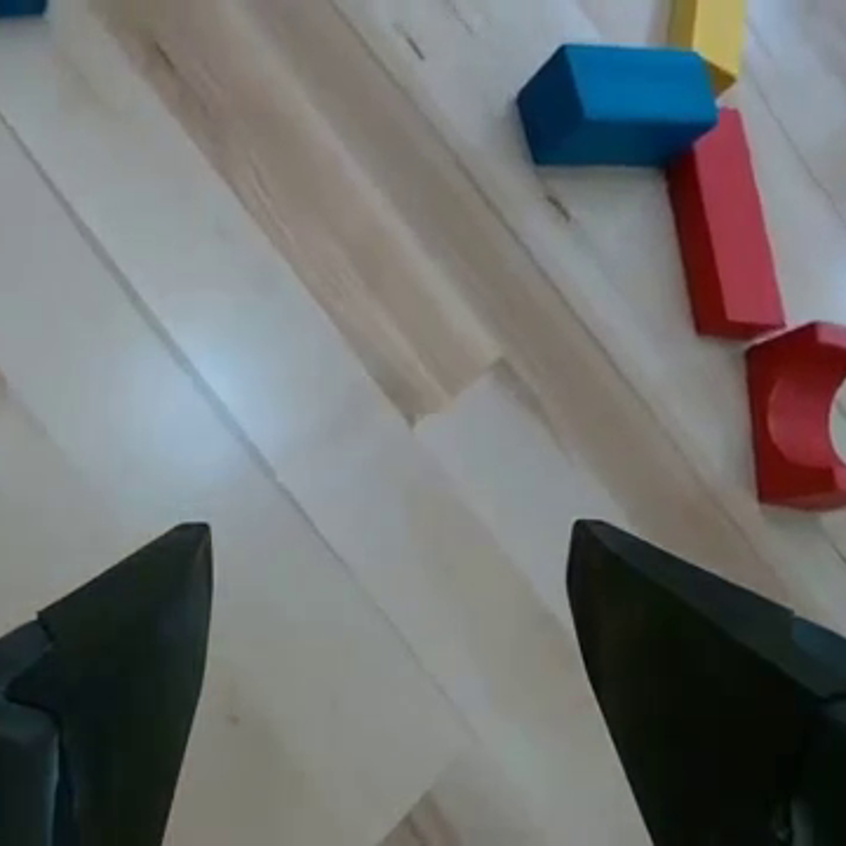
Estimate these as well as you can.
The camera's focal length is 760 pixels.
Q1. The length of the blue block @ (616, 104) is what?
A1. ~0.069 m.

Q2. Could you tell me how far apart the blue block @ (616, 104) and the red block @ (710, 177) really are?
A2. ~0.056 m.

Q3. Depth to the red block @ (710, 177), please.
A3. ~0.281 m.

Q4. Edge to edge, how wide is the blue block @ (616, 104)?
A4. ~0.039 m.

